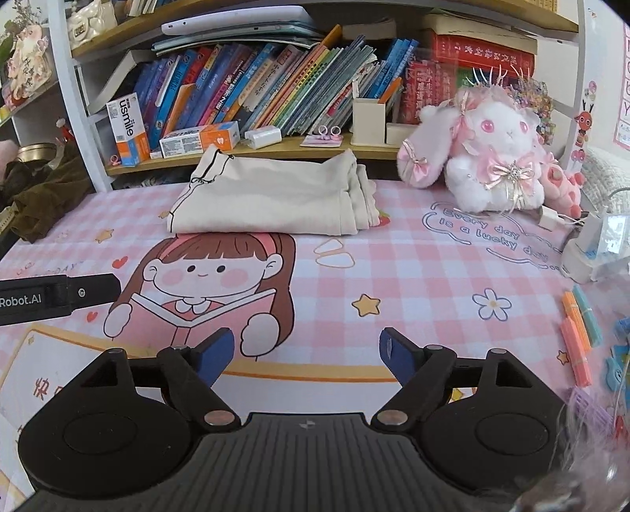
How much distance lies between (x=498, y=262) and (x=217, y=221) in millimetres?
326

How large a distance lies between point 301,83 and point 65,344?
0.509 metres

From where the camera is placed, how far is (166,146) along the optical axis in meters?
0.472

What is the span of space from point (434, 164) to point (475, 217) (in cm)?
8.9

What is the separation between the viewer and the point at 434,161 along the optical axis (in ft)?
1.155

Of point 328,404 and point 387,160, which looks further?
point 387,160

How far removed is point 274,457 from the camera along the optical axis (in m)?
0.045

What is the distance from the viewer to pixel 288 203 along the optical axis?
319 millimetres

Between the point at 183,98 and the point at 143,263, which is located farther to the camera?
the point at 183,98

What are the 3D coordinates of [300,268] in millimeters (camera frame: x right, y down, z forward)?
(-4, 4, 298)

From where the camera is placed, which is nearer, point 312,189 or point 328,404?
point 328,404

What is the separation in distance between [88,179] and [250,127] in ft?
1.254

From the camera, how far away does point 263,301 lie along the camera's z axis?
0.269m

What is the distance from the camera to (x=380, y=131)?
16.45 inches

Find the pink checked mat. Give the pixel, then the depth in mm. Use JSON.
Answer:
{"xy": [413, 275], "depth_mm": 277}

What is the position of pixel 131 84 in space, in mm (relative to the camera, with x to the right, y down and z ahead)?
(-356, -369, 447)

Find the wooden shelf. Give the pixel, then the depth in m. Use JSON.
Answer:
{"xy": [275, 152], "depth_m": 0.451}

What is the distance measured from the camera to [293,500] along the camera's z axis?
0.035 metres

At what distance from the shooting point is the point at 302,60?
405mm
